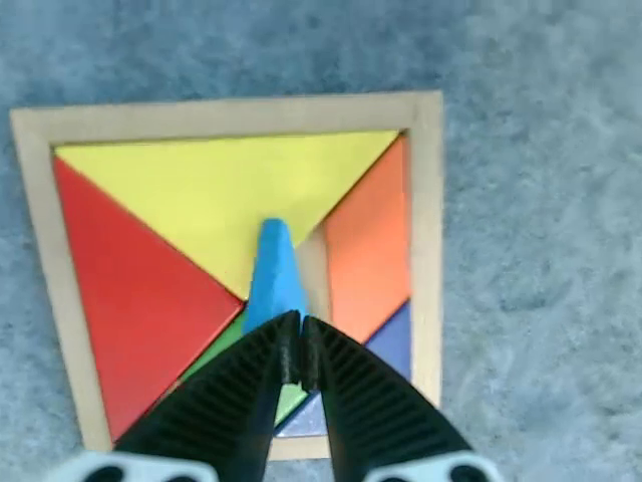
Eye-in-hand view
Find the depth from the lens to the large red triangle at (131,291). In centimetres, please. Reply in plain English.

It's 13.7 centimetres away.

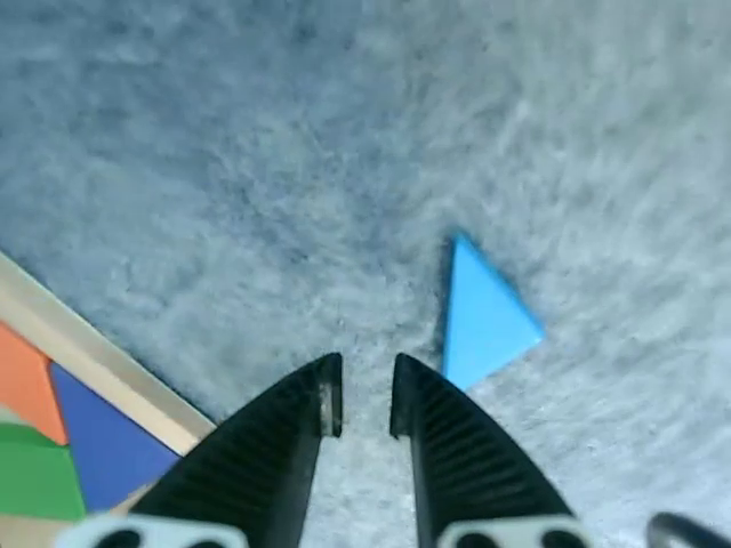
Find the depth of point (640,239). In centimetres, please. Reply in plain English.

It's 12.7 centimetres away.

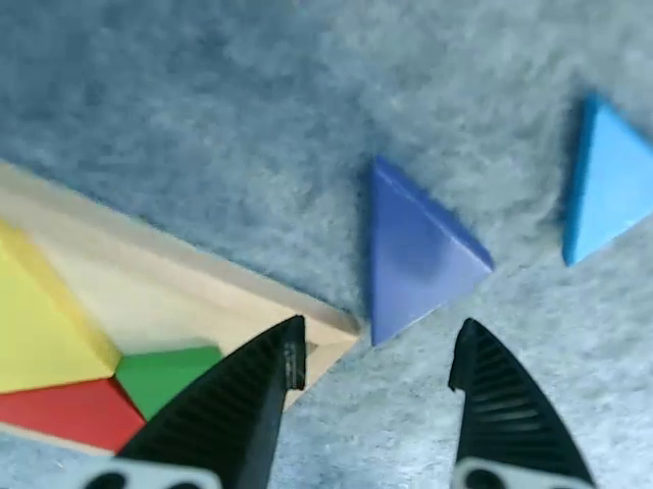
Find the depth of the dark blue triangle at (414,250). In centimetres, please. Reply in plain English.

It's 12.4 centimetres away.

